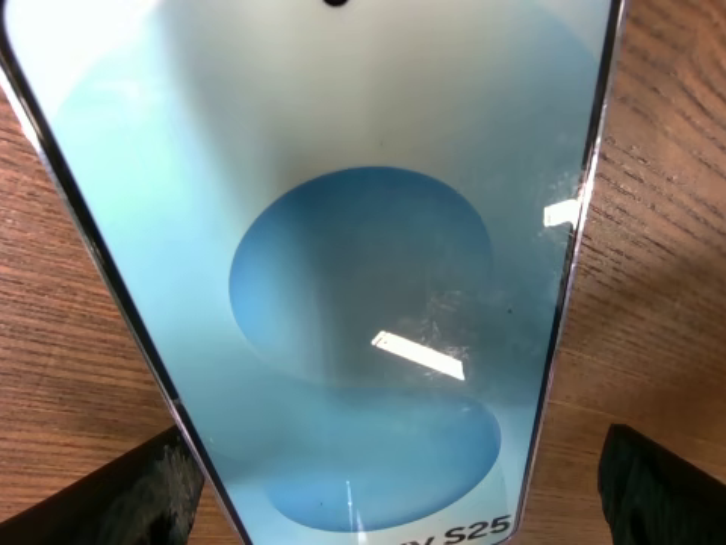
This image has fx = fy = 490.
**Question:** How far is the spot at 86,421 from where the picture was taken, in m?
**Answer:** Depth: 0.094 m.

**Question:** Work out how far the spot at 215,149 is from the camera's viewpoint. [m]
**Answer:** It's 0.067 m away.

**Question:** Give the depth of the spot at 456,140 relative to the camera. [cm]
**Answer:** Looks like 7.1 cm.

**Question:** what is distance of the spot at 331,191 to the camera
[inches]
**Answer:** The camera is 2.8 in from the spot at 331,191.

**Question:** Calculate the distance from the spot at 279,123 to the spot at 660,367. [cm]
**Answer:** That's roughly 11.0 cm.

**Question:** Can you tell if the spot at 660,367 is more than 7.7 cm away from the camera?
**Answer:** Yes.

